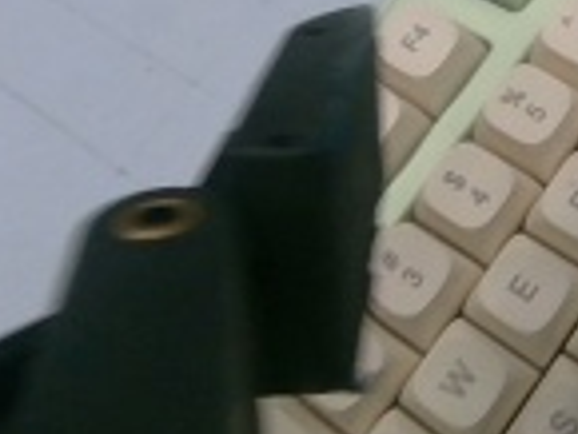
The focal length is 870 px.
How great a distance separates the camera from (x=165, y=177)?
0.844 ft

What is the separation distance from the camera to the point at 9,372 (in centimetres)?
7.9

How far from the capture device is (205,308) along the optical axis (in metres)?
0.072

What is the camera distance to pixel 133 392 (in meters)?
0.066

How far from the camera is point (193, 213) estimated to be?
83 millimetres

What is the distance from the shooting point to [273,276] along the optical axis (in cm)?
9.0
